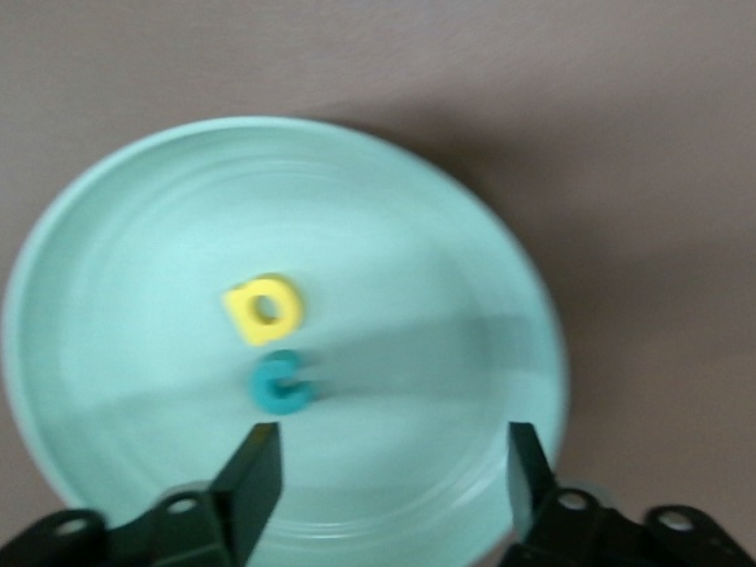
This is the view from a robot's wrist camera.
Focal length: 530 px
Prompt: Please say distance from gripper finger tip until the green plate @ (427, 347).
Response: 0.046 m.

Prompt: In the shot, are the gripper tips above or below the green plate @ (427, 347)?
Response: Below.

